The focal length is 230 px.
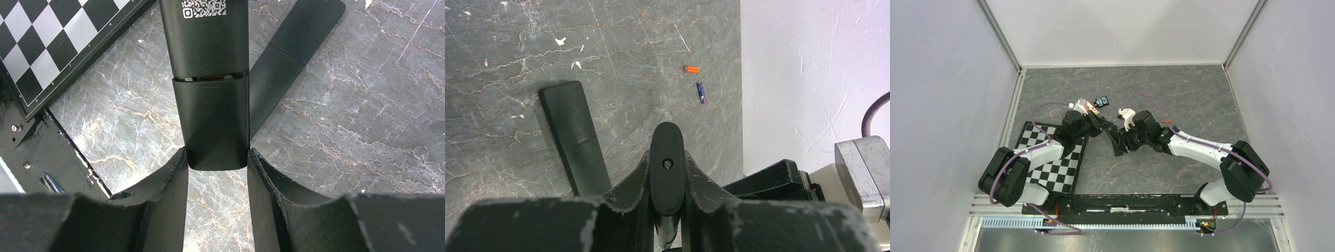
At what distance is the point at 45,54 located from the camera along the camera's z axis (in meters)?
0.268

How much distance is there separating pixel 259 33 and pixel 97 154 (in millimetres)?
238

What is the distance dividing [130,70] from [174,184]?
206 millimetres

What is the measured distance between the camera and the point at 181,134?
246mm

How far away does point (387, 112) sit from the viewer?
7.38 inches

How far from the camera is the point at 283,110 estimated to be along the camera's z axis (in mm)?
212

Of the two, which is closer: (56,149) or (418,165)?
(418,165)

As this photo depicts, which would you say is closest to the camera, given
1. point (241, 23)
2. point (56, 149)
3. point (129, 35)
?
point (241, 23)

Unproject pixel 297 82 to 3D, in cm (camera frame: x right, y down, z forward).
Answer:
(7.0, -4.1, 20.6)

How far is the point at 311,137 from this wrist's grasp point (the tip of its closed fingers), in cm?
10.2

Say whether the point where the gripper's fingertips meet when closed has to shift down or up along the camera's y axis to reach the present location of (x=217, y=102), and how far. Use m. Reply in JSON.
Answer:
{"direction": "up", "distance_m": 0.030}

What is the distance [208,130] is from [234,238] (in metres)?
0.161

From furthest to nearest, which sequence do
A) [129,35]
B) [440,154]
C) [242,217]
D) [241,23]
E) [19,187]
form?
[19,187], [129,35], [242,217], [440,154], [241,23]

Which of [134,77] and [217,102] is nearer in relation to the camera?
[217,102]

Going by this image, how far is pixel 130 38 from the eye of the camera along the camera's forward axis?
0.835 ft

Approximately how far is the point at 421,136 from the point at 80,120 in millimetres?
357

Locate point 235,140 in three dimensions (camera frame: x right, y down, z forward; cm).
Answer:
(0.8, 0.8, 13.1)

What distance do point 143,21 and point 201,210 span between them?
0.709 ft

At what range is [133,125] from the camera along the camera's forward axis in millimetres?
263

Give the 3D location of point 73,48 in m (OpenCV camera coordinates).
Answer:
(-0.168, -0.089, 0.254)

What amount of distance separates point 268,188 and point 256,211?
0.95 inches

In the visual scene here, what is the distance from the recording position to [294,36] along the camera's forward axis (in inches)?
7.62

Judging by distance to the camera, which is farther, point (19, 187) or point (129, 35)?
point (19, 187)

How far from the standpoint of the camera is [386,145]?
19.0cm

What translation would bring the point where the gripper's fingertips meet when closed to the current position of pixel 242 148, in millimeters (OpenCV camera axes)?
(14, -4, -14)

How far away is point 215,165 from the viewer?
0.455 feet

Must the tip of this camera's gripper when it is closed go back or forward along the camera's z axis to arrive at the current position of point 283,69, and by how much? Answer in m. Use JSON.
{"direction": "forward", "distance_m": 0.048}
